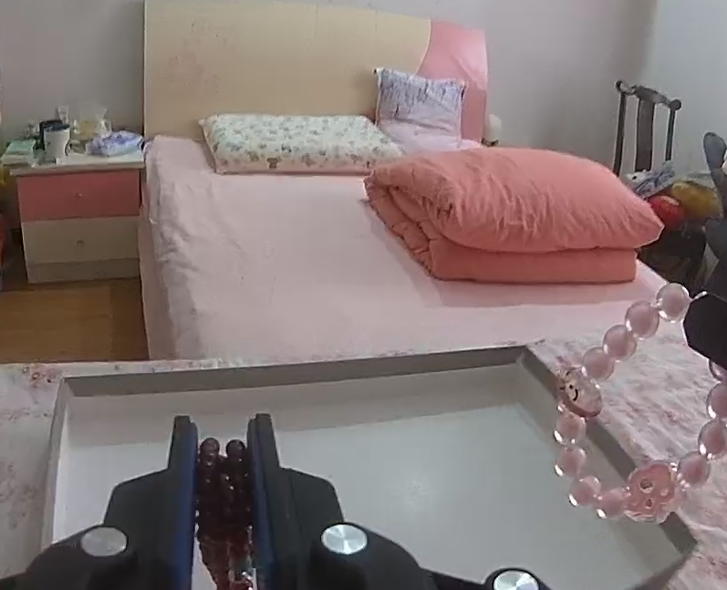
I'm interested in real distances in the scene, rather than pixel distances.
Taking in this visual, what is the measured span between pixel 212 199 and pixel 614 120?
8.257ft

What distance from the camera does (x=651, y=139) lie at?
2.43 m

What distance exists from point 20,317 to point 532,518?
176.9 cm

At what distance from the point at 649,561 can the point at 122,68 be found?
218.6cm

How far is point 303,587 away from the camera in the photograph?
2.67 inches

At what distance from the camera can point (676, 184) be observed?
215.4cm

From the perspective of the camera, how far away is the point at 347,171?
1.86m

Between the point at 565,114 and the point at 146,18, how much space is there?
2137 millimetres

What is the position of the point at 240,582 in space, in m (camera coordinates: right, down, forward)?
(-0.024, 0.062, 0.108)

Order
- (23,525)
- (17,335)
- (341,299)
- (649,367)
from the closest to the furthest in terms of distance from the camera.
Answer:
(23,525)
(649,367)
(341,299)
(17,335)

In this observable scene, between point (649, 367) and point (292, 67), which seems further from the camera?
point (292, 67)

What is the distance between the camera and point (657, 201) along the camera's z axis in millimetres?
2169

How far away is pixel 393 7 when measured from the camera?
7.192 ft

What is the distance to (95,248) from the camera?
1.80 metres

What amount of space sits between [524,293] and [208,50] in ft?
4.75

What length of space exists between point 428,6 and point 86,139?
1559 mm

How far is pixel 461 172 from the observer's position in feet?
4.39

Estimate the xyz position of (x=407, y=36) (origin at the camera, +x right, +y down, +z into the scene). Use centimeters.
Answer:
(23.2, -108.1, 219.9)

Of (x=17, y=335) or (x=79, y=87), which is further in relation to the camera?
(x=79, y=87)

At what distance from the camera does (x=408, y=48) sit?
7.280 feet

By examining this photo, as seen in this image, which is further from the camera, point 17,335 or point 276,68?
point 276,68

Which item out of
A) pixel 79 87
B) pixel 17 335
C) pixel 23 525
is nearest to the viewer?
pixel 23 525

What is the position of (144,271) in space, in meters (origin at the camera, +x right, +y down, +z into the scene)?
(-0.649, -0.072, 1.581)
